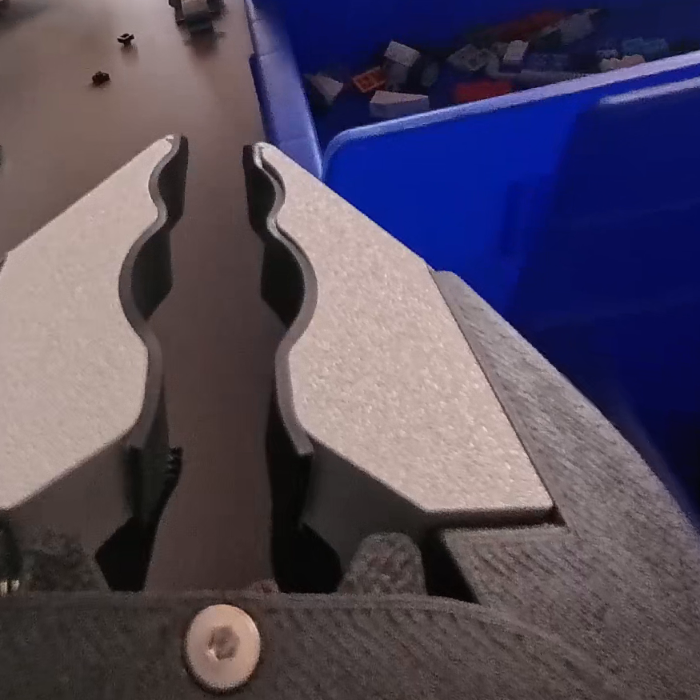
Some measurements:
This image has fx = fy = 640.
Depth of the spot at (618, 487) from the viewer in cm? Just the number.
7.9

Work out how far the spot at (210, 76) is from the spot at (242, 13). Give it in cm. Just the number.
7.6

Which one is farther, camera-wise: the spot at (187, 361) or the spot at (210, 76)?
spot at (210, 76)

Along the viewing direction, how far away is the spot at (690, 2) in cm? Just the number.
31.8

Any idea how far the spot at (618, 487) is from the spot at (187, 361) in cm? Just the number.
16.6

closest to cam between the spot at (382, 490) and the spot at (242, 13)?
spot at (382, 490)

